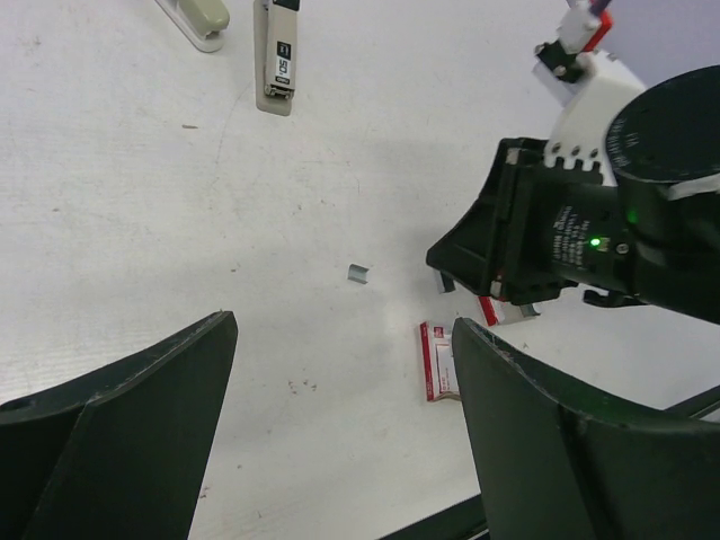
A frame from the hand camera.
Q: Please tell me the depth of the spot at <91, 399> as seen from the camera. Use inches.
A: Roughly 3.0 in
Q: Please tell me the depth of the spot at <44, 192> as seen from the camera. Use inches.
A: Roughly 11.8 in
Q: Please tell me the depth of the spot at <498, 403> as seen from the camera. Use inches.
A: Roughly 3.9 in
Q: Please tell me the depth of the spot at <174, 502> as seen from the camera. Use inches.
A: Roughly 4.0 in
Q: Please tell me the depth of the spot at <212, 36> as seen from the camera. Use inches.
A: Roughly 15.9 in
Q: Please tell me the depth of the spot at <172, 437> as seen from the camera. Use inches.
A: Roughly 4.0 in
